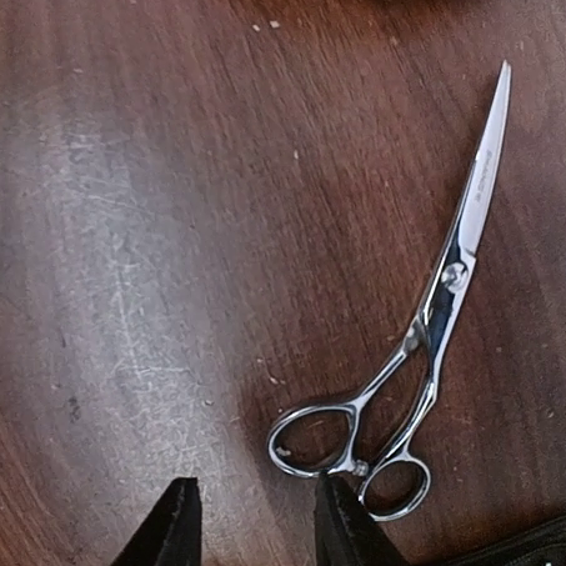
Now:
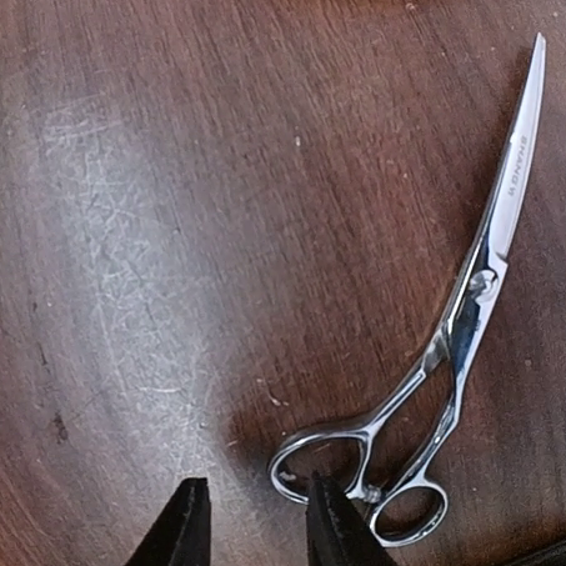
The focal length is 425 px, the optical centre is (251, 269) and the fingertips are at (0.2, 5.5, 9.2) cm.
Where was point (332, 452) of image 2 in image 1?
[324, 429]
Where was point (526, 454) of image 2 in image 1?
[502, 435]
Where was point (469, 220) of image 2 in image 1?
[442, 222]
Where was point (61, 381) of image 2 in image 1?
[79, 363]
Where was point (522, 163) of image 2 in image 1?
[488, 173]
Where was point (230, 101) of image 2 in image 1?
[239, 119]
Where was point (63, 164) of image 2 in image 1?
[91, 167]
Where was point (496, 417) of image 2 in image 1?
[472, 399]
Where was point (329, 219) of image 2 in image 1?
[321, 220]
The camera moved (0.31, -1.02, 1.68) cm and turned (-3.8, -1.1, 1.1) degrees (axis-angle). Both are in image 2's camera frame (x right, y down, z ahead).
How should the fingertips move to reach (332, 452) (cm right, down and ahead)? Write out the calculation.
Same point in image 1: (324, 429)
Lens distortion: too large to triangulate
Depth ≈ 10.6 cm
Right of the camera ≈ 2.2 cm
Down from the camera ≈ 4.9 cm
From the fingertips = (right, down, depth) − fingertips = (2.2, 4.9, 10.6) − (0.2, 5.5, 9.2) = (2.0, -0.6, 1.4) cm
Would closing now pinch that exact spot? maybe
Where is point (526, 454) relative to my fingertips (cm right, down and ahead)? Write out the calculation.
Same point in image 1: (502, 435)
Lens distortion: too large to triangulate
Depth ≈ 10.1 cm
Right of the camera ≈ 8.3 cm
Down from the camera ≈ 5.6 cm
From the fingertips = (right, down, depth) − fingertips = (8.3, 5.6, 10.1) − (0.2, 5.5, 9.2) = (8.1, 0.1, 0.9) cm
Would closing now pinch that exact spot? no
